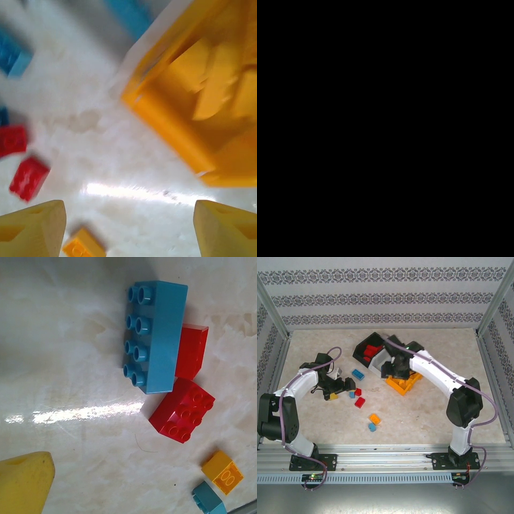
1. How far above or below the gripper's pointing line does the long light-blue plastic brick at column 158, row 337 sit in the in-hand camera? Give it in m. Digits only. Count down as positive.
-0.045
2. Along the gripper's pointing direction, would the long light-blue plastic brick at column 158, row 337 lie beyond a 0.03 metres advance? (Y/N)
Y.
